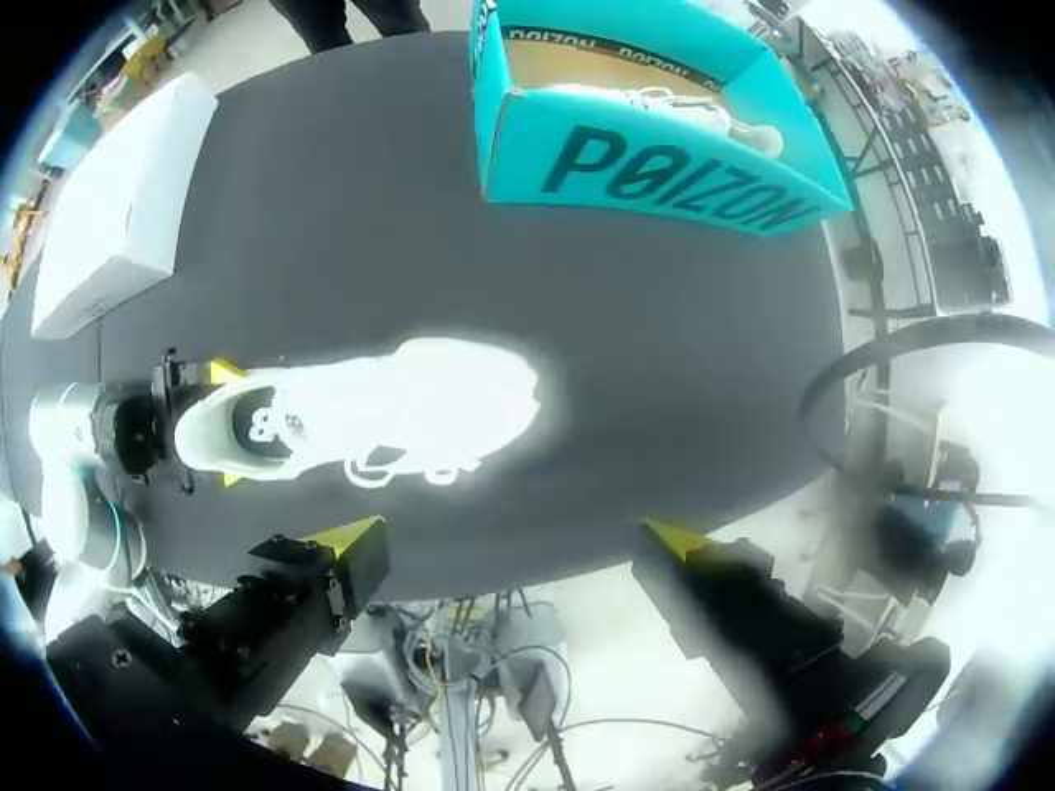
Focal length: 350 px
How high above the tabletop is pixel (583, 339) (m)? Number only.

0.000

